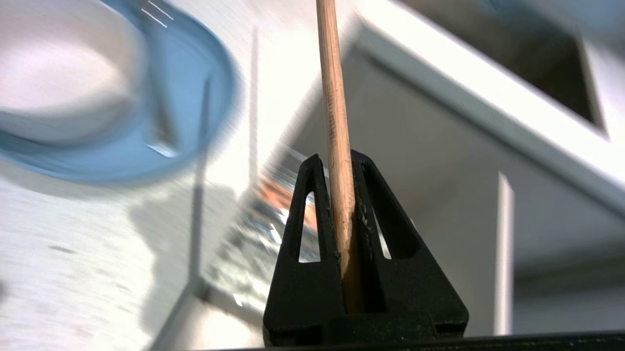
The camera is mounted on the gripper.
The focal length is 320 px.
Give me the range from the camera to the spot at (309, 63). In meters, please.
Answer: 0.376 m
